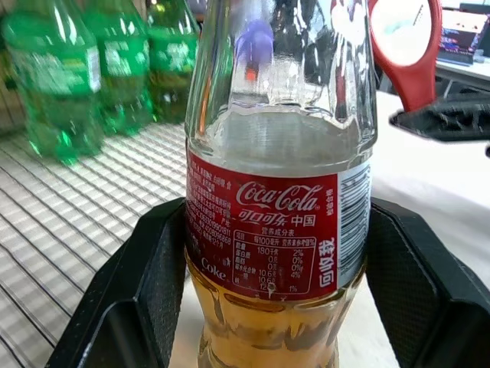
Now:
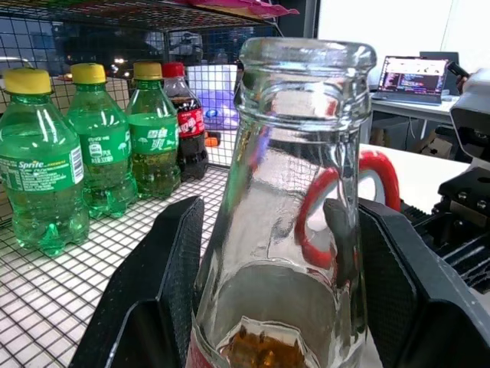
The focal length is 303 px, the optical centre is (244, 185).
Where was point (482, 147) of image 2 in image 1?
out of view
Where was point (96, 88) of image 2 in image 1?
out of view
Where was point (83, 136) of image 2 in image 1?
[100, 39]
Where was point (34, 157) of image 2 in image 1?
[48, 50]
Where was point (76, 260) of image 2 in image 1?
[89, 170]
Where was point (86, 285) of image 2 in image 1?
[100, 192]
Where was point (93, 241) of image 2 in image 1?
[106, 155]
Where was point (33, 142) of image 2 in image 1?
[47, 35]
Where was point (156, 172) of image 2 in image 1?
[172, 92]
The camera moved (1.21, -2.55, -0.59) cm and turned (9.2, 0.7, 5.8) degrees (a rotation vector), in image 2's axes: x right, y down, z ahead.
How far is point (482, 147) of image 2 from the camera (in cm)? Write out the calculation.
In image 1: out of view, so can't triangulate
Depth by eye ~ 14.3 cm
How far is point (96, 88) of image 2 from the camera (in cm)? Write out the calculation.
In image 1: out of view, so can't triangulate
Depth by eye ~ 29.3 cm
